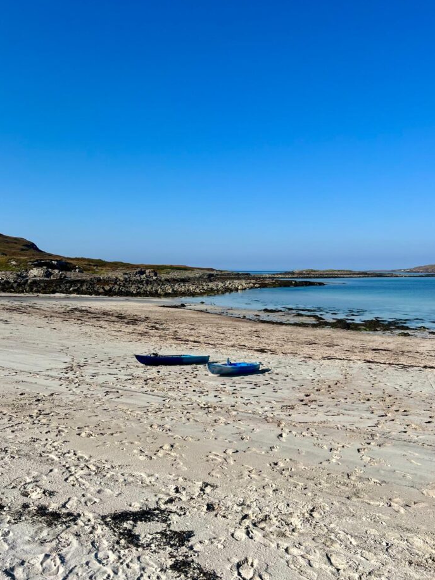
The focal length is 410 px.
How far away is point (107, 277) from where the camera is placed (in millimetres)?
71501

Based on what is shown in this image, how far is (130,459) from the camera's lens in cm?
715

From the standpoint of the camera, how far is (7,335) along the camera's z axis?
62.3ft

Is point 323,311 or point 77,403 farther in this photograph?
point 323,311

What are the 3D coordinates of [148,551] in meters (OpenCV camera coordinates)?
(-0.83, 3.15, 4.81)

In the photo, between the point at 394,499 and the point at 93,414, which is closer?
the point at 394,499

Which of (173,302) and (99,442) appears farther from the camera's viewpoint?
(173,302)

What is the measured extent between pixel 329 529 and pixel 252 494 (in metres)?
1.25

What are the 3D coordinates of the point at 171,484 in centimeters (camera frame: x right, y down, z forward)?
(-72, 307, 634)

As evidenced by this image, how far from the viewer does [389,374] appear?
14.4 meters

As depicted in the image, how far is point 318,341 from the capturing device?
22701mm

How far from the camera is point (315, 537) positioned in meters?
5.09

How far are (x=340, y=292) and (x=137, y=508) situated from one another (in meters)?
69.3

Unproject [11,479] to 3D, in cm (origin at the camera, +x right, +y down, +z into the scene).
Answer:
(-323, 297, 632)

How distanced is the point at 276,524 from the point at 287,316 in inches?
1212

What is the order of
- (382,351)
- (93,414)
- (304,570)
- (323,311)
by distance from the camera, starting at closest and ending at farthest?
(304,570) < (93,414) < (382,351) < (323,311)

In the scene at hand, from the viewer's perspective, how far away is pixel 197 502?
5.85m

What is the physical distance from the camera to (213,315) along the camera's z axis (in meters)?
34.4

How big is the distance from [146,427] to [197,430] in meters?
1.10

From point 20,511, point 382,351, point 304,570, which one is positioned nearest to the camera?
point 304,570

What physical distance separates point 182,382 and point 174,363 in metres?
2.14

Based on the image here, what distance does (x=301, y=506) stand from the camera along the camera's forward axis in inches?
228

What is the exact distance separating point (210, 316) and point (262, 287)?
4457 centimetres
